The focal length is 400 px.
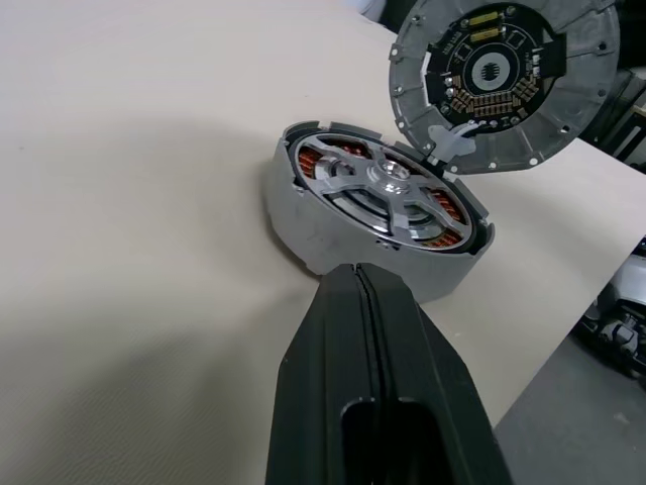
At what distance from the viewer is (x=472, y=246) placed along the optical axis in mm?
163

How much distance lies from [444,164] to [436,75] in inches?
1.55

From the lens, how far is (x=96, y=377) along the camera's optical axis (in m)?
0.094

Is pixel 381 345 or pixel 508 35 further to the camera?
pixel 508 35

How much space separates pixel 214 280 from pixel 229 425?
4.8 centimetres

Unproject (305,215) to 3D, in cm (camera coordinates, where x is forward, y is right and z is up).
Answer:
(14.3, -0.5, 0.9)

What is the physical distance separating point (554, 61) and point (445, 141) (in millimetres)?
50

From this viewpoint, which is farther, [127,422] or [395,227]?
[395,227]

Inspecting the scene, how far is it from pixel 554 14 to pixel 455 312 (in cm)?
11.6

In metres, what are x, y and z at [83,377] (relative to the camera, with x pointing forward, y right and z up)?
(0.093, -0.056, -0.032)

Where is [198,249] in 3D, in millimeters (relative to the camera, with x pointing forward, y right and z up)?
(137, -42, -3)

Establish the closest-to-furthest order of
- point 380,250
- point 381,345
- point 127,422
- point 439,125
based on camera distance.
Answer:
point 381,345 → point 127,422 → point 380,250 → point 439,125

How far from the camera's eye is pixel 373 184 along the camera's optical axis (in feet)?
0.535

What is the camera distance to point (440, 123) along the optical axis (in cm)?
17.7

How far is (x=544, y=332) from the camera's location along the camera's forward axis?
0.569 feet

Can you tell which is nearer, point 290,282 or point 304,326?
point 304,326

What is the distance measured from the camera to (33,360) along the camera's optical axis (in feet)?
0.301

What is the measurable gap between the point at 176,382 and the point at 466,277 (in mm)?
135

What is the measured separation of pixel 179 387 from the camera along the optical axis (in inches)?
3.89

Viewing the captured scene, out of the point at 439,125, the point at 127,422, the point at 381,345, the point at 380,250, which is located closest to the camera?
the point at 381,345

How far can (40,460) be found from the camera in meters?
0.079

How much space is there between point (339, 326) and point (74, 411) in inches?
2.56

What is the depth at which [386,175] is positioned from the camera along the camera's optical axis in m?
0.170
